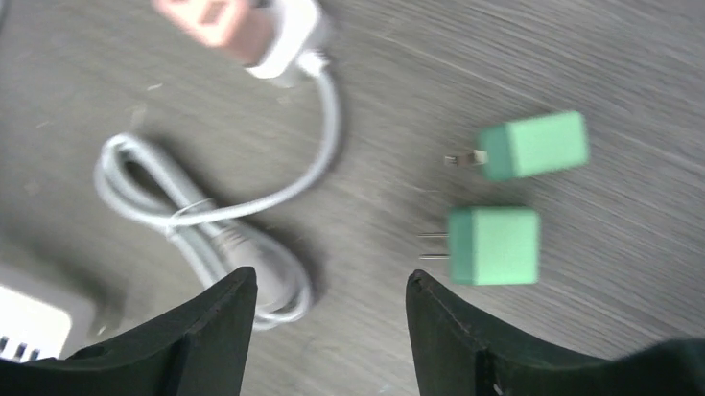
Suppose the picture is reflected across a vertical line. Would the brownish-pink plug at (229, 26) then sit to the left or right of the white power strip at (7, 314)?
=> Left.
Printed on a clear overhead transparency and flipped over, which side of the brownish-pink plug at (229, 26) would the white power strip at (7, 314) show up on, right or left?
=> Right.
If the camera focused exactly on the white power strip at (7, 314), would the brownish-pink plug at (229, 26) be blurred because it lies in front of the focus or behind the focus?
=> In front of the focus.
